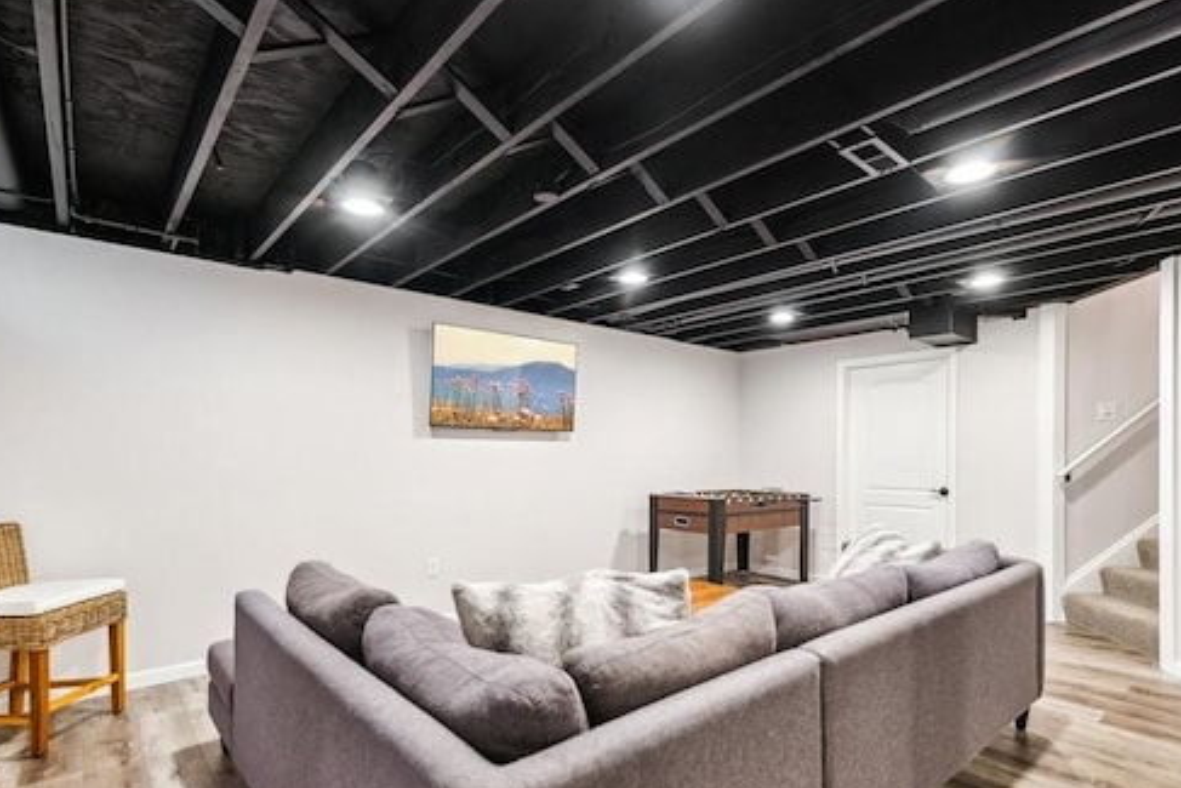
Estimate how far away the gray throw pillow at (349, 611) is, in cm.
168.6
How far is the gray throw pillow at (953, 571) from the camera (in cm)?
236.5
